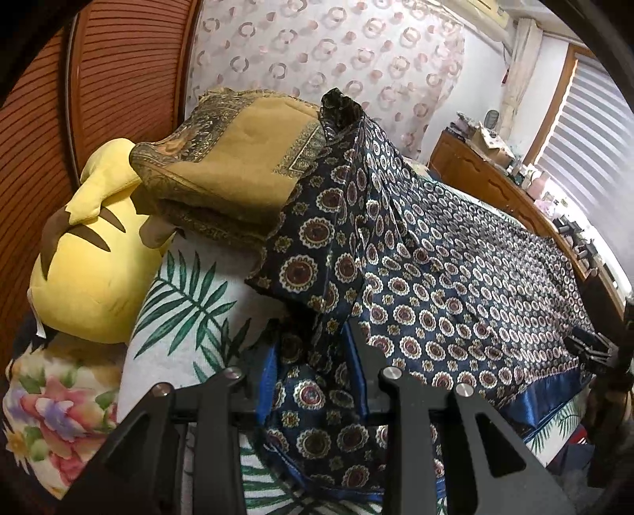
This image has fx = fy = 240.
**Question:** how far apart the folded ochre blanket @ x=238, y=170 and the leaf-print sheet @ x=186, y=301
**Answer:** About 8.4 centimetres.

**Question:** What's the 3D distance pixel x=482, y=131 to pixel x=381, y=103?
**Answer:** My estimate is 88.0 centimetres.

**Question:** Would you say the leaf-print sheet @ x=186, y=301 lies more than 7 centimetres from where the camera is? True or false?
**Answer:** True

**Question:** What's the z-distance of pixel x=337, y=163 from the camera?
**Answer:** The depth is 13.1 centimetres.

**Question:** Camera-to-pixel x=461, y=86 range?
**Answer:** It's about 148.9 centimetres away.

